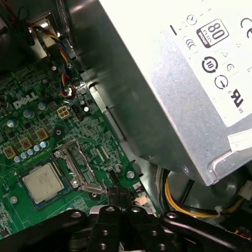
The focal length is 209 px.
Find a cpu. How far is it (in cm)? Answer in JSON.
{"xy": [42, 182], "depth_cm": 20.9}
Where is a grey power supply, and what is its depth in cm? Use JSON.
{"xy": [172, 79], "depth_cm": 8.1}
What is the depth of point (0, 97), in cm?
20.7
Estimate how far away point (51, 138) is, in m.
0.218
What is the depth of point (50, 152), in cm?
21.7
